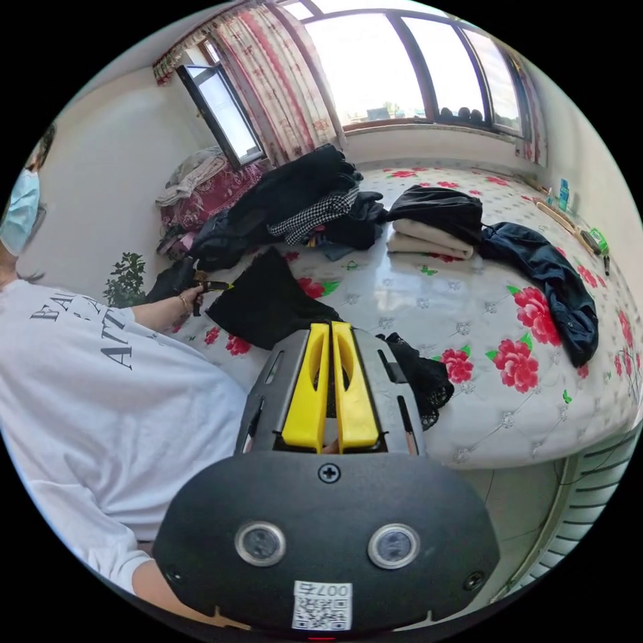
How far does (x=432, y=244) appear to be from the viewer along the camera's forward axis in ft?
1.917

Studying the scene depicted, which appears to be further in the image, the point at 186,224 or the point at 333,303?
the point at 186,224

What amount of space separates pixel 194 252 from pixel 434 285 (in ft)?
4.396

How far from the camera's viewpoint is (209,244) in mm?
950

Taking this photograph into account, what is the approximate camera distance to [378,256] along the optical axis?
2.268 feet

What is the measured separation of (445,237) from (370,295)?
35.2 cm

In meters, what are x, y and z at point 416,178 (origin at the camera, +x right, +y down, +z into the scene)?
(0.708, -1.143, 1.056)

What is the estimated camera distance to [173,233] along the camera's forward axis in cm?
127.2

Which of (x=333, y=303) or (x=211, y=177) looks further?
(x=211, y=177)

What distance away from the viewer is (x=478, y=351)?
0.392m

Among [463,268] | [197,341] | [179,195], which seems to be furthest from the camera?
[179,195]

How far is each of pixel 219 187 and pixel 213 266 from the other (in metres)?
1.000

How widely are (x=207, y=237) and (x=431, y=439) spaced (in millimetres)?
1378

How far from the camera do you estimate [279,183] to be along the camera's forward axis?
0.598m

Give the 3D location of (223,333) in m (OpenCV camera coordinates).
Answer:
(-0.414, 0.015, 0.724)

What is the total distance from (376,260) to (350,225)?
170mm

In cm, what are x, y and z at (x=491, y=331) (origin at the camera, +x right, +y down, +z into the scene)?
(46.9, 0.6, 40.3)

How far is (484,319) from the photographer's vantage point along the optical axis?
42.8 cm

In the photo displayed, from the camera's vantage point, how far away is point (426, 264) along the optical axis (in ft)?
1.963

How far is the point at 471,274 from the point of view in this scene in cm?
51.9

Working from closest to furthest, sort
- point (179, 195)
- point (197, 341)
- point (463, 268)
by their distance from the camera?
1. point (463, 268)
2. point (197, 341)
3. point (179, 195)

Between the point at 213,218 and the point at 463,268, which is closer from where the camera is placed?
the point at 463,268

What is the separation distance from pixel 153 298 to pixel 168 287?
114 mm
